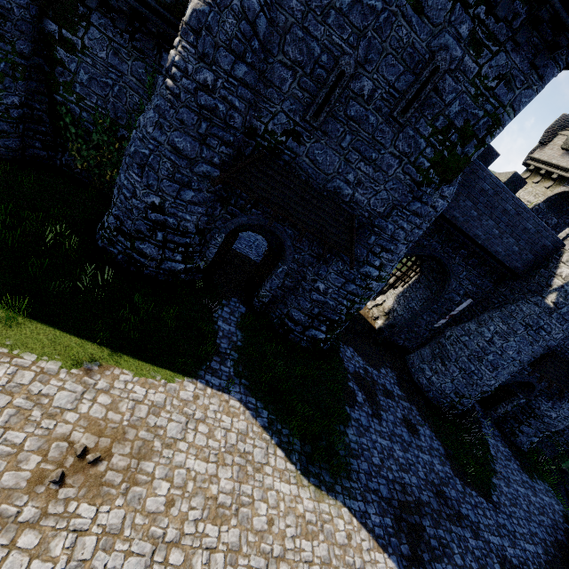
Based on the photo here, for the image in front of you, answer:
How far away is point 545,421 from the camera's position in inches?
770

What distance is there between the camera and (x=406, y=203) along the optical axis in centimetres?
1120

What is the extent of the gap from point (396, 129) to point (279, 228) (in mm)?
5408

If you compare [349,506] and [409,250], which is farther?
[409,250]

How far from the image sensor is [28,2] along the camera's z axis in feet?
32.0

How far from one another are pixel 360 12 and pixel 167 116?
247 inches

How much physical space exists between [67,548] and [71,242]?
28.2ft

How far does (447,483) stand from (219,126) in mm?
17871

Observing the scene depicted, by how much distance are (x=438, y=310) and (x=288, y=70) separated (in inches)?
660

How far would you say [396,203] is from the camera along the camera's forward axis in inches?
443

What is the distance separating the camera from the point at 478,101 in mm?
9281

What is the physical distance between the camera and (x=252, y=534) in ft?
23.5

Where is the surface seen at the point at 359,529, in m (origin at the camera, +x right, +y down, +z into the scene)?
(2.35, 7.66, 8.90)

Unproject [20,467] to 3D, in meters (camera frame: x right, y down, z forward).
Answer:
(-5.30, 3.66, 5.70)

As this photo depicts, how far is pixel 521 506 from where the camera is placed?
15.3 meters

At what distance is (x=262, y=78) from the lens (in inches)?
348

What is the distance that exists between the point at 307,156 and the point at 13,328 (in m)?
10.1

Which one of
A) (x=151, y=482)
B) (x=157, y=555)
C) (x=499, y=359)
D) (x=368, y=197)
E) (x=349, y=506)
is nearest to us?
(x=157, y=555)

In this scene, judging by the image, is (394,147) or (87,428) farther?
(394,147)

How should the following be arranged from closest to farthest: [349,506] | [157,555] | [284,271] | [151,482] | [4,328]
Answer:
1. [157,555]
2. [151,482]
3. [4,328]
4. [349,506]
5. [284,271]

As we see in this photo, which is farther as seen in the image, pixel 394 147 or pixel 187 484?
pixel 394 147

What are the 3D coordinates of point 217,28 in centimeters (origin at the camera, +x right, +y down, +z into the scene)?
(-181, -692, 768)

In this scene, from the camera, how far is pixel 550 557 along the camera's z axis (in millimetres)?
15094
